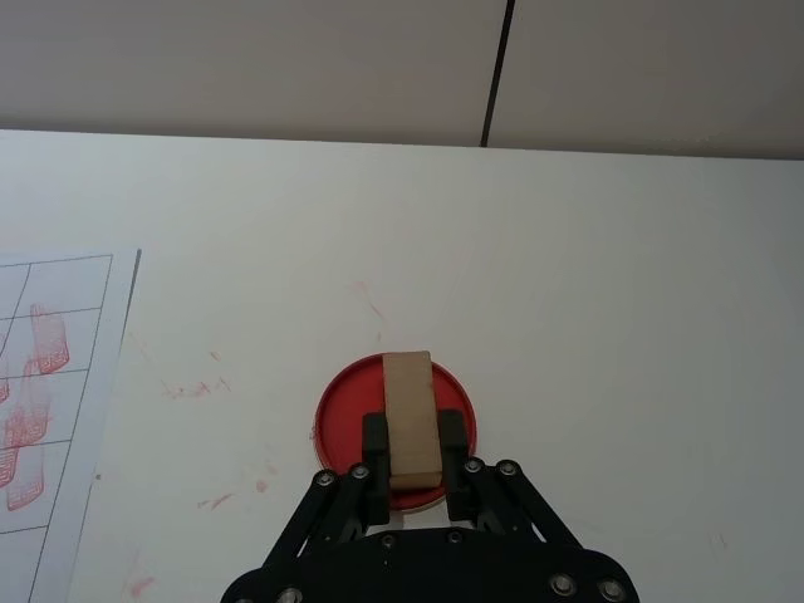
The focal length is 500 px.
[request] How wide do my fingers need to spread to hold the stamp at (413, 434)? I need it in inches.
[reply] 0.7
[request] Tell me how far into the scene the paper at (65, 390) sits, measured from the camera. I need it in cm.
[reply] 21.6
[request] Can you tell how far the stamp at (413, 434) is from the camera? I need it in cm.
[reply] 17.3
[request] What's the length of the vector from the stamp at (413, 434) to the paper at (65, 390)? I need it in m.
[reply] 0.158
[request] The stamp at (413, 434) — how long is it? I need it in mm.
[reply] 49
